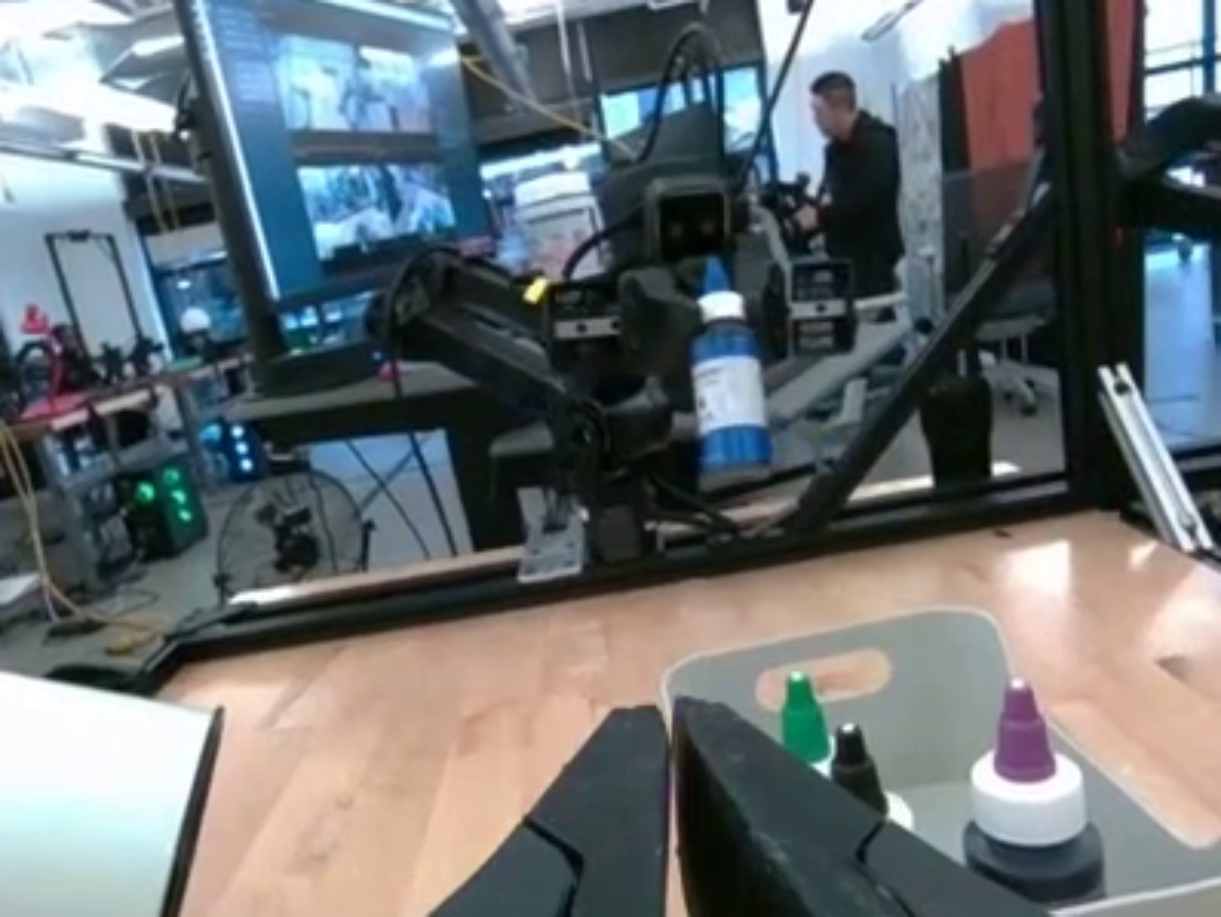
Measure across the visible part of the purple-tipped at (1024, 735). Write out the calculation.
True size: about 2.5 cm
Edge pixels: (1024, 682), (1024, 780)
Size in pixels = 780 - 682 = 98 px
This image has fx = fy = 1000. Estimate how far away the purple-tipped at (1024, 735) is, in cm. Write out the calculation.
Distance from the camera = focal length * true size / size in pixels = 1000 * 2.5 / 98 = 25.5 cm
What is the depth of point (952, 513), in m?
0.759
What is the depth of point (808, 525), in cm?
77.2
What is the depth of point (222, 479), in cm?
466.5
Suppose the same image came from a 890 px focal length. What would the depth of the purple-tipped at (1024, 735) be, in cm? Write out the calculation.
Distance from the camera = focal length * true size / size in pixels = 890 * 2.5 / 98 = 22.7 cm
